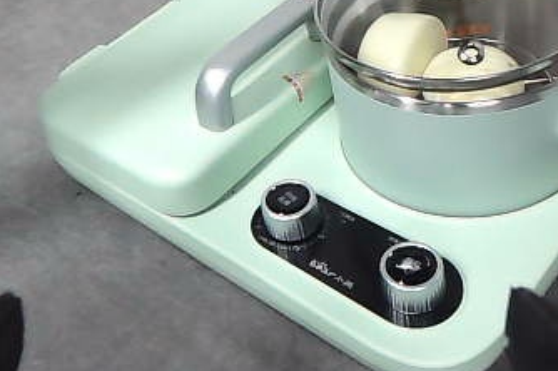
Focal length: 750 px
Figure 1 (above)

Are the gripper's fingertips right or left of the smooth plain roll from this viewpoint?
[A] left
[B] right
A
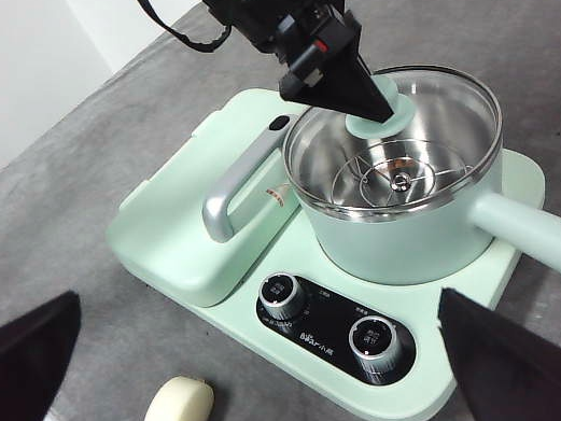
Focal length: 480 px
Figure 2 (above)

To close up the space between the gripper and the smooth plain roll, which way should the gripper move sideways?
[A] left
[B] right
A
